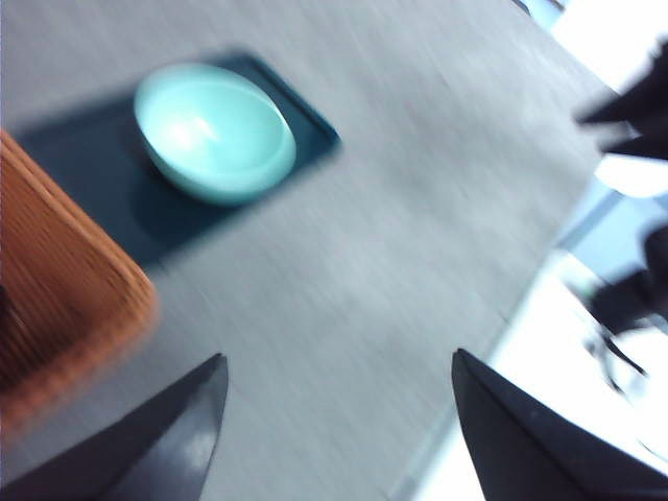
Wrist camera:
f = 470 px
Input: If I wanted my jaws lined up with the brown woven wicker basket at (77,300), how far would I slide sideways in meters? Reply in plain English.
Output: About 0.179 m left.
Input: How far should the end effector advance along its axis to be level with the brown woven wicker basket in meters? Reply in plain English.
Output: About 0.184 m.
